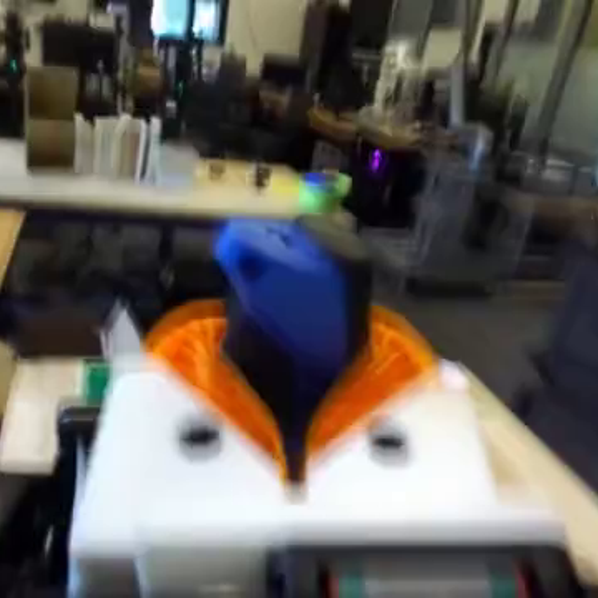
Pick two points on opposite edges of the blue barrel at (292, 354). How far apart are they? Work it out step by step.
Real span ≈ 3.6 cm
Opposite edges: (228, 354), (357, 354)
Span in pixels = 357 − 228 = 129 px
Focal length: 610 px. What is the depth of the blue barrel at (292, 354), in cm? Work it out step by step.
Distance from the camera = focal length × real span ÷ span in pixels = 610 × 3.6 ÷ 129 = 17.0 cm
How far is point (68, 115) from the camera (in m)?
2.029
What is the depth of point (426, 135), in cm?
385.1
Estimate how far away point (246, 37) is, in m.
4.336
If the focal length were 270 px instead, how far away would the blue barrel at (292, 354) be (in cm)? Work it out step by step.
Distance from the camera = focal length × real span ÷ span in pixels = 270 × 3.6 ÷ 129 = 7.5 cm
